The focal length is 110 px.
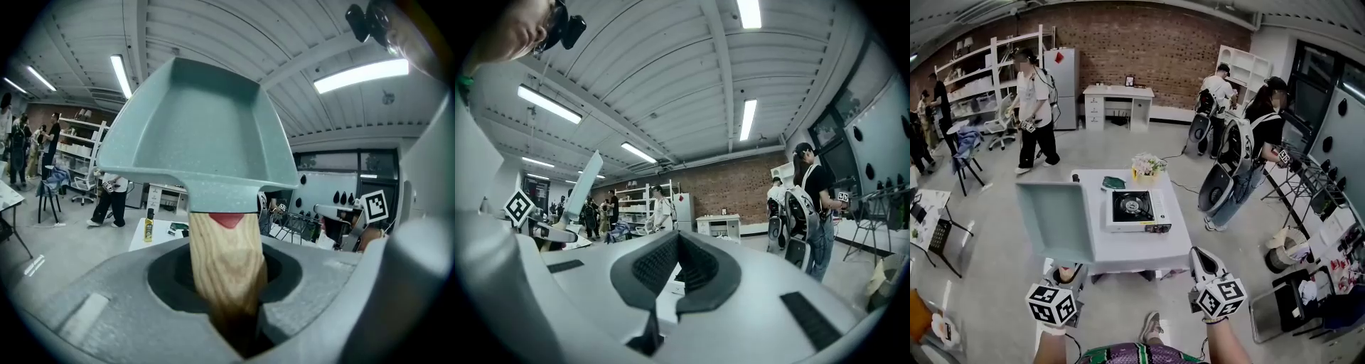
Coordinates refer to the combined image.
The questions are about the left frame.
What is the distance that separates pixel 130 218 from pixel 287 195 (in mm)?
4204

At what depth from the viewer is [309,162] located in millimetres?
2678

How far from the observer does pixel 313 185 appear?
2480 millimetres

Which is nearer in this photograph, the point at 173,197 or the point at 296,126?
the point at 296,126

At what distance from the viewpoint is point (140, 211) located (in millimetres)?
2297

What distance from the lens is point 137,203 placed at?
2.353 metres

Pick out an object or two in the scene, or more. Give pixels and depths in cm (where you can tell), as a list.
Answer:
- wooden handle [224,265]
- yellow bottle [148,227]: 52.8 cm

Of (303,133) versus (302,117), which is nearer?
(302,117)

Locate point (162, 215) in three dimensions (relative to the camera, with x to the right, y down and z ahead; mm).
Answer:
(-1655, 943, 2562)

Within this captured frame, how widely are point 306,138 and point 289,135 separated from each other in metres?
0.491

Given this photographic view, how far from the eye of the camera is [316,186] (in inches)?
94.62

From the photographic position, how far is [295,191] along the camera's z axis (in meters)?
2.863

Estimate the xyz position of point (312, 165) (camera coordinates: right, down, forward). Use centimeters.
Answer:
(251.9, -44.1, 260.0)

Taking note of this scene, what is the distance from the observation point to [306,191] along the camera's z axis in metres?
2.612

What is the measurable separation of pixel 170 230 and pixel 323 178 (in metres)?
3.412

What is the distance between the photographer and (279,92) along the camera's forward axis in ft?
4.825

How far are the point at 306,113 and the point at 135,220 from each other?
14.074 ft

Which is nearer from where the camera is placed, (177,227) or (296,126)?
(177,227)
